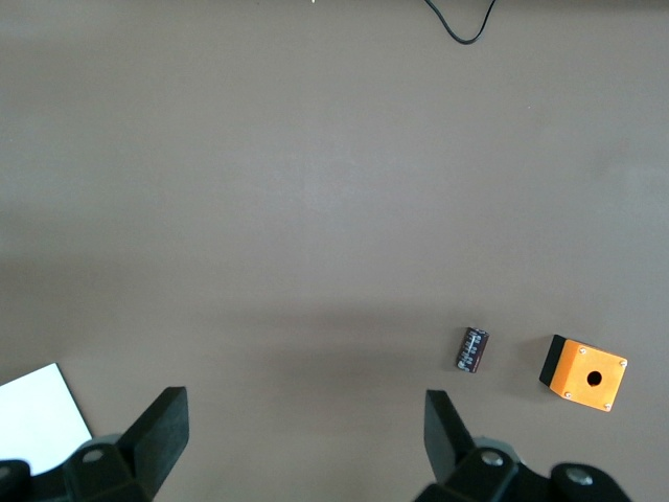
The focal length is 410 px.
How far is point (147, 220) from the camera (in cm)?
60.1
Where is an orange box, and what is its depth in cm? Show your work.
Pixel: (583, 373)
Edges: (572, 400), (592, 346)
Apparent span = sqrt((592 - 572)**2 + (400 - 346)**2) = 58 px
Physical span ~ 8.0 cm
Depth = focal length * physical span / apparent span = 410 * 8.0 / 58 = 56.6 cm
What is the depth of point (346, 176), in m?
0.597
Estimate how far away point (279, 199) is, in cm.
59.9
